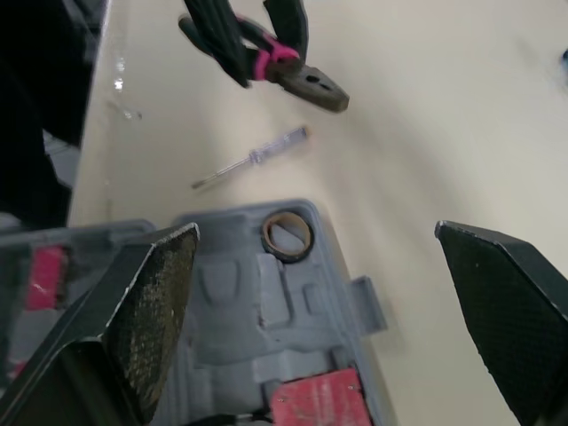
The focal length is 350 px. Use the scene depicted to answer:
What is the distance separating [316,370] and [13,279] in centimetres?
21.4

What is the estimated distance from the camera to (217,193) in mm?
313

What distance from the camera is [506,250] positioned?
0.072 meters

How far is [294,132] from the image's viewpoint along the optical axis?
0.353 meters

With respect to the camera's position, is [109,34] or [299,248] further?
[109,34]

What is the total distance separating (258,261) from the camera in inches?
10.53

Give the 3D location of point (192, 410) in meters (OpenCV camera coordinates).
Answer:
(-0.055, 0.119, 0.206)

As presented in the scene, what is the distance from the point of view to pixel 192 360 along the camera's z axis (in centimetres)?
22.0

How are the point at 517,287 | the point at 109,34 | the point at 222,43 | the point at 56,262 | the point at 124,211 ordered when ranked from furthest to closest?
the point at 109,34, the point at 124,211, the point at 56,262, the point at 222,43, the point at 517,287

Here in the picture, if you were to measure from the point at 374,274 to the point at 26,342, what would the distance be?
247mm

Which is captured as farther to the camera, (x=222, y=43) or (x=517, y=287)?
(x=222, y=43)

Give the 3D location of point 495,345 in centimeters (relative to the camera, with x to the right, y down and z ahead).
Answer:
(4.6, 2.9, 7.5)

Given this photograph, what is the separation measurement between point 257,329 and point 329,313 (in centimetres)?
5.4

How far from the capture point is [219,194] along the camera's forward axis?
312 mm

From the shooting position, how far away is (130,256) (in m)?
0.070

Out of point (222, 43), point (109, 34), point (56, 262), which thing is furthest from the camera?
point (109, 34)

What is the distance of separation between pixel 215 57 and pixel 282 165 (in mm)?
147

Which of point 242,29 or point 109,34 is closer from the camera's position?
point 242,29

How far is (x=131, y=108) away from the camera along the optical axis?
356 millimetres

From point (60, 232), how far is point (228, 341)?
143mm

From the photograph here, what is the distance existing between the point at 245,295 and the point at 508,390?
200 mm

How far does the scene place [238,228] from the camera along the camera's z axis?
27.9 centimetres

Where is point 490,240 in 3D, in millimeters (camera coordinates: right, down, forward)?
(46, 6, 78)
